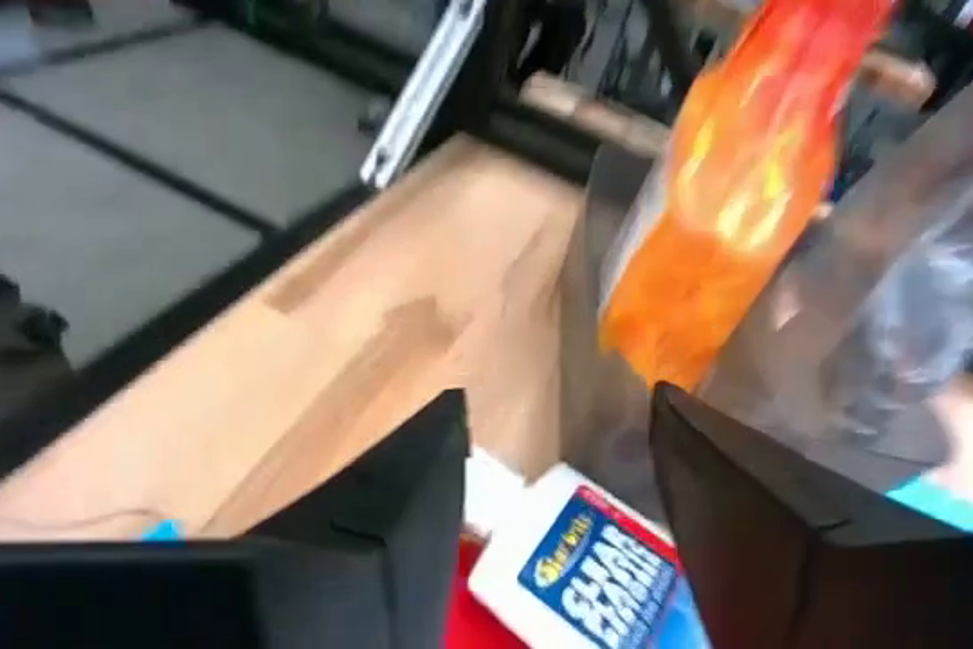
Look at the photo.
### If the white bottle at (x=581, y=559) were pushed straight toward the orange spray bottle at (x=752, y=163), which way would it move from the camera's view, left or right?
Right

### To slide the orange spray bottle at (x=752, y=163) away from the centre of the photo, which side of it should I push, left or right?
Left

